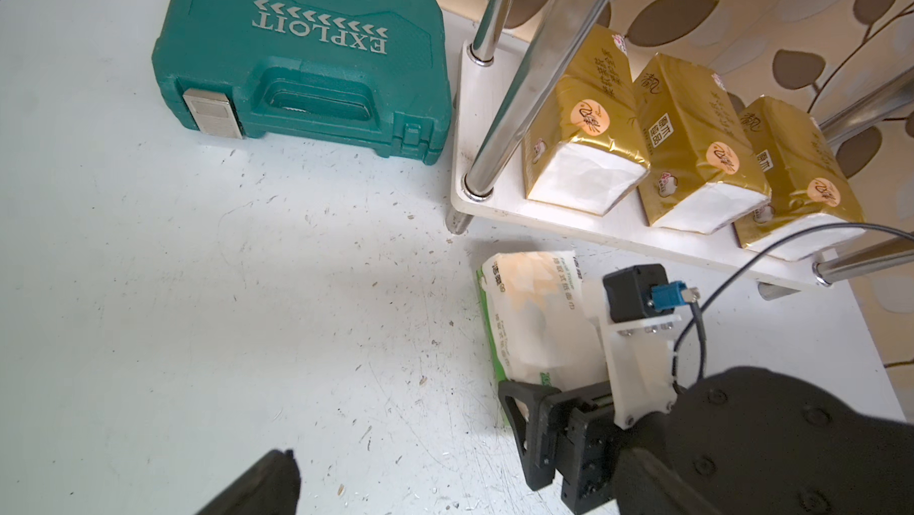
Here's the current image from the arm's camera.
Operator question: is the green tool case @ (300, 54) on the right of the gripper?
nope
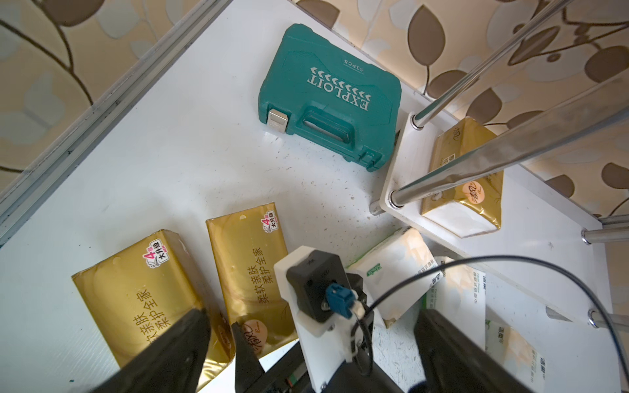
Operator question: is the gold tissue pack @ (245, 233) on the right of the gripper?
nope
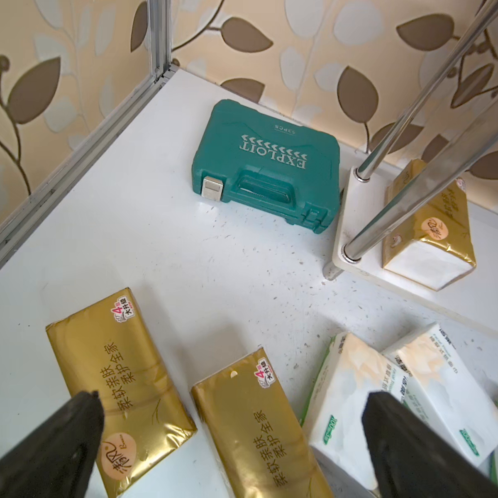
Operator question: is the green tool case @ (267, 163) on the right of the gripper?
yep
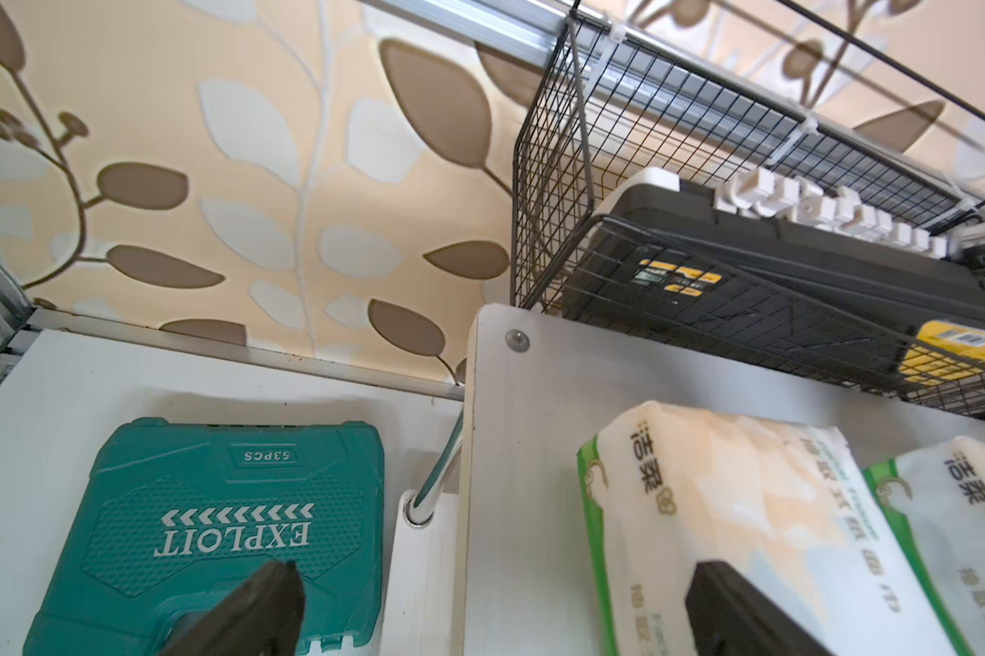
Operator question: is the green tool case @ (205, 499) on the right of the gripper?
nope
